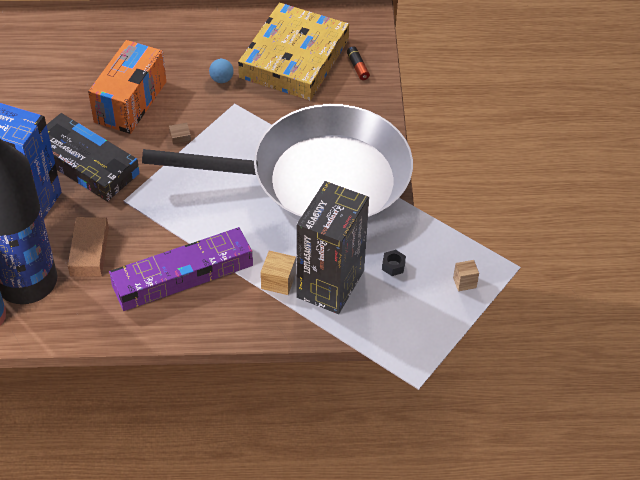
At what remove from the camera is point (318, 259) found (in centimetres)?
167.1

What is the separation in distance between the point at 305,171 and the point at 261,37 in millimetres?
281

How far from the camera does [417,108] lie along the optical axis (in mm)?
3149

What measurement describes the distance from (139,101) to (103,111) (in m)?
0.058

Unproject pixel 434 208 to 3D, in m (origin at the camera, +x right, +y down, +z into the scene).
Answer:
(0.272, -0.075, 2.942)

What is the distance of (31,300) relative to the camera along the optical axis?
1.751 meters

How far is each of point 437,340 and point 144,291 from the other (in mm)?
414

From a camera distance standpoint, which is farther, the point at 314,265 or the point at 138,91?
the point at 138,91

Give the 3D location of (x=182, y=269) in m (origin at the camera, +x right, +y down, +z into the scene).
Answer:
(-0.194, 0.042, 1.747)

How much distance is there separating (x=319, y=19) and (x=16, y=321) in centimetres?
73.2

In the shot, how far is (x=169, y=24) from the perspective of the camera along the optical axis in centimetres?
212.6

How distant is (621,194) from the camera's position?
9.771 ft

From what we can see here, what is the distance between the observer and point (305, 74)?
78.71 inches

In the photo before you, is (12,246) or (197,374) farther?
(197,374)

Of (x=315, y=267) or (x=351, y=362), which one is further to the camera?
(x=351, y=362)

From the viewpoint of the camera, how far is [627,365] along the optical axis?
267.3 cm

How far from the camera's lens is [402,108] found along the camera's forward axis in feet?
6.587
